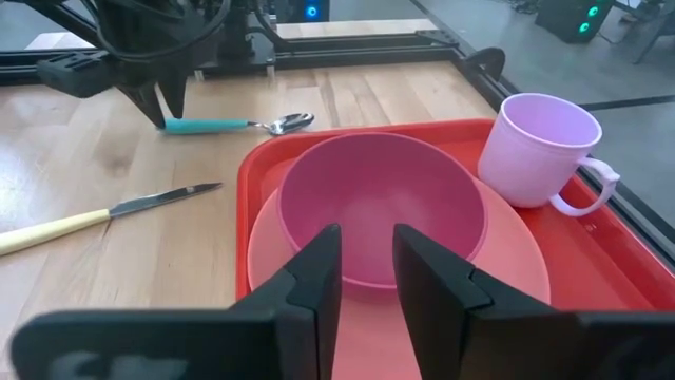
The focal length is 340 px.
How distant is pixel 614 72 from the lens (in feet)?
8.363

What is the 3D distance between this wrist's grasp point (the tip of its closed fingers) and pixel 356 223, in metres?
0.182

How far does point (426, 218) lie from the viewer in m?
0.282

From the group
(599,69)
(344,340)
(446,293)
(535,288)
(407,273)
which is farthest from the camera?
(599,69)

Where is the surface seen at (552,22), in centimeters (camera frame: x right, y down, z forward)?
(190.1, -146.8, 299.7)

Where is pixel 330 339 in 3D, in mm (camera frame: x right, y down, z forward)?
(-1, 36, 82)

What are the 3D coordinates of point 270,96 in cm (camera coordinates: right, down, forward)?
(-9.5, -13.3, 49.8)

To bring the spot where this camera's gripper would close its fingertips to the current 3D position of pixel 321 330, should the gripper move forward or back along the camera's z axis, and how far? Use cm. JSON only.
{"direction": "back", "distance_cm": 4.4}

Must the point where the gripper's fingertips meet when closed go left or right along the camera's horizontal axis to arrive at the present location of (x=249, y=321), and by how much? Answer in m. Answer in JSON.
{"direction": "left", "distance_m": 0.019}

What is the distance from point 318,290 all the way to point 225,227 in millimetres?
283

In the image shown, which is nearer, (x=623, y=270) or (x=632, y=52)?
(x=623, y=270)

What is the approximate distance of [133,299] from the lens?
27.4 centimetres

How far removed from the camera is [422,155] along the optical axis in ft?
0.932

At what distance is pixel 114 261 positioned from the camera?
0.975 feet

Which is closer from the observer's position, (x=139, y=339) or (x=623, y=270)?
(x=139, y=339)

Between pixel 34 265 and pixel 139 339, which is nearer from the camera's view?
pixel 139 339

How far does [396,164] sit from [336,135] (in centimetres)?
13.0

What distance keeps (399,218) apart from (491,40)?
316.3 centimetres

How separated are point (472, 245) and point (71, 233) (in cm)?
34.7

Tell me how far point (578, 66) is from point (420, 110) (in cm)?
289.3

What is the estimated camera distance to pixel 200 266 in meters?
0.297

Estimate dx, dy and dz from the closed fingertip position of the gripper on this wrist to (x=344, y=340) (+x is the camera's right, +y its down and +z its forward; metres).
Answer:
(-0.005, 0.092, 0.139)

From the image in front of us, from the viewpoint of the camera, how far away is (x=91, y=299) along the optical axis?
0.894ft

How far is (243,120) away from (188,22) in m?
0.145

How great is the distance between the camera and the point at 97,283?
282mm

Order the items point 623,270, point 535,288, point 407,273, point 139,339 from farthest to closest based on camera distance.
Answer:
point 623,270 → point 535,288 → point 407,273 → point 139,339

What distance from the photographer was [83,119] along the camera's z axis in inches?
17.35
